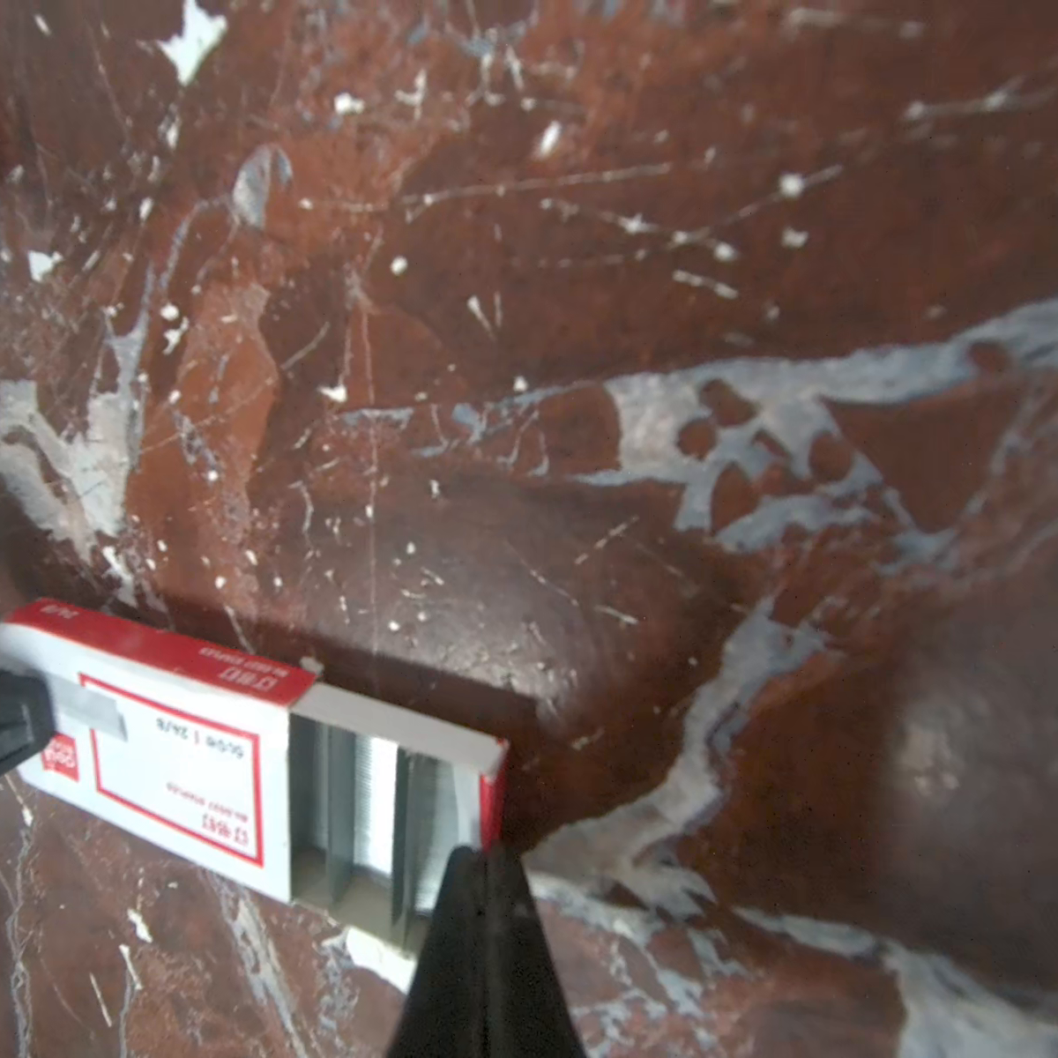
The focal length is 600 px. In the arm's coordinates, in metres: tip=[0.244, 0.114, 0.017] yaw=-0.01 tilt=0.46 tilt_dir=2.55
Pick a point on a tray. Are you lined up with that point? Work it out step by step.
Tray: at (412, 729)
Going straight down, the gripper lands at: (491, 832)
Error right in the image ≈ -0.010 m
Error up in the image ≈ 0.021 m
Image right, in the arm's axes = (cos(yaw), sin(yaw)) = (cos(-0.01), sin(-0.01)) = (1.000, -0.010)
Image up, in the arm's axes = (-sin(yaw), cos(yaw)) = (0.010, 1.000)
Move = error right * image right + error up * image up = -0.010 * (1.000, -0.010) + 0.021 * (0.010, 1.000) = (-0.010, 0.021) m
Goal = tip + move = (0.244, 0.114) + (-0.010, 0.021) = (0.234, 0.135) m
Length of the move = sqrt((-0.010)^2 + 0.021^2) = 0.023 m
Lined up (within 0.02 m)? 0.023 >= 0.02, so no
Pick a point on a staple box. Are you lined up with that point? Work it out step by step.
Staple box: at (191, 769)
Going straight down, the gripper lands at: (491, 832)
Error right in the image ≈ -0.053 m
Error up in the image ≈ 0.006 m
Image right, in the arm's axes = (cos(yaw), sin(yaw)) = (cos(-0.01), sin(-0.01)) = (1.000, -0.010)
Image up, in the arm's axes = (-sin(yaw), cos(yaw)) = (0.010, 1.000)
Move = error right * image right + error up * image up = -0.053 * (1.000, -0.010) + 0.006 * (0.010, 1.000) = (-0.053, 0.007) m
Goal = tip + move = (0.244, 0.114) + (-0.053, 0.007) = (0.191, 0.121) m
Length of the move = sqrt((-0.053)^2 + 0.007^2) = 0.053 m
Lined up (within 0.02 m)? 0.053 >= 0.02, so no
